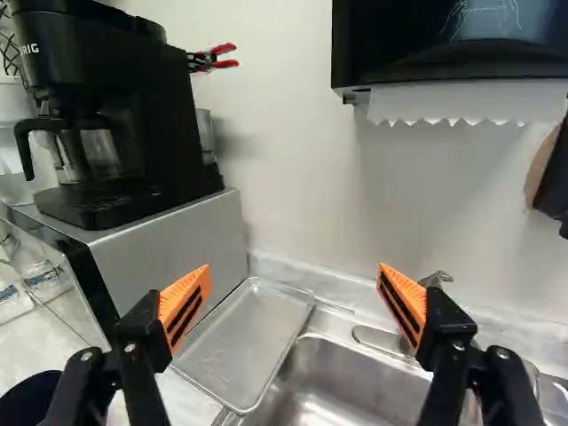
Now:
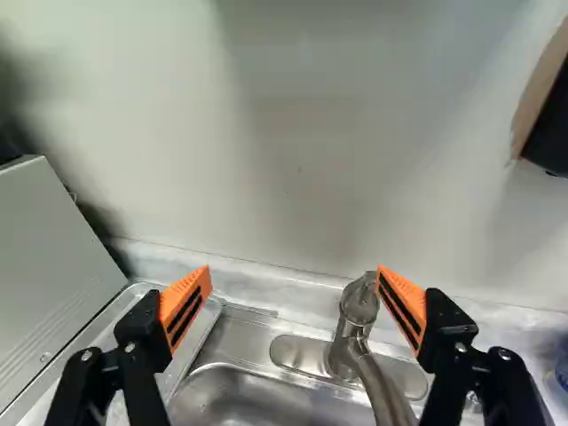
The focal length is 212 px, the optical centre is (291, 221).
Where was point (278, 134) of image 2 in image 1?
[378, 187]
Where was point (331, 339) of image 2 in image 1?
[398, 333]
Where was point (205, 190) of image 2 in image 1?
[321, 216]
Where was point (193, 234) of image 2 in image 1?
[302, 246]
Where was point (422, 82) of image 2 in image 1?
[467, 166]
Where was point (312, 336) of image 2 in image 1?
[383, 329]
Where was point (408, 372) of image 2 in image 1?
hidden
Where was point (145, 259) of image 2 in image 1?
[262, 261]
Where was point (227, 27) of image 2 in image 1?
[361, 137]
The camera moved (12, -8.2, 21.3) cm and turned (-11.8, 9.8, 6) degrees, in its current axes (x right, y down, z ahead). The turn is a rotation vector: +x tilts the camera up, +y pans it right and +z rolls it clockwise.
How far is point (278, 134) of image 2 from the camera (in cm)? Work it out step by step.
In image 1: (378, 187)
Lens distortion: small
With the camera's turn undone = (378, 187) rotated by (11.8, -9.8, -6) degrees = (336, 136)
Shift in x = 336 - 278 = 58 px
Pixels from centre = 336 - 291 = 45 px
Depth = (focal length × move right - pixels from centre × move ahead) / shift = (212 × 12 - 45 × 21.3) / 58 = (2544 - 958.5) / 58 = 1585.5 / 58 = 27.3 cm
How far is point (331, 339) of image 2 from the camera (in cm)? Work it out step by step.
In image 1: (398, 333)
Lens distortion: small
With the camera's turn undone = (398, 333) rotated by (11.8, -9.8, -6) degrees = (357, 269)
Shift in y = 269 - 339 = -70 px
Pixels from centre = 269 - 221 = 48 px
Depth = (focal length × move down - pixels from centre × move ahead) / shift = (212 × (-8.2) - 48 × 21.3) / (-70) = (-1738.4 - 1022.4) / (-70) = -2760.8 / (-70) = 39.4 cm
